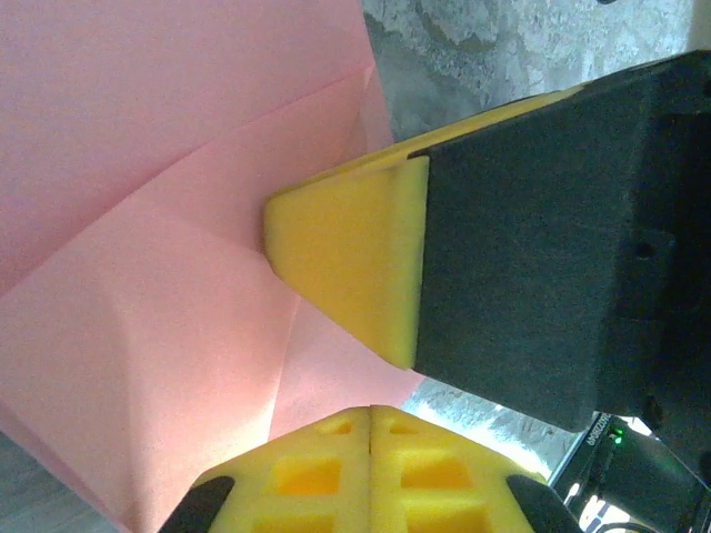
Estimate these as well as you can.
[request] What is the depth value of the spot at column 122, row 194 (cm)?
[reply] 7.3 centimeters
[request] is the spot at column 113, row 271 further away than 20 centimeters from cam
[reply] No
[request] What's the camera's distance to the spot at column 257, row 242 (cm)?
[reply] 9.3 centimeters
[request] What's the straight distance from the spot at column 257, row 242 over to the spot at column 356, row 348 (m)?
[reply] 0.046 meters
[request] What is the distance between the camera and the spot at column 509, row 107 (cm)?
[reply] 9.4 centimeters
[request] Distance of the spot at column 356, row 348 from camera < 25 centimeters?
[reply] Yes
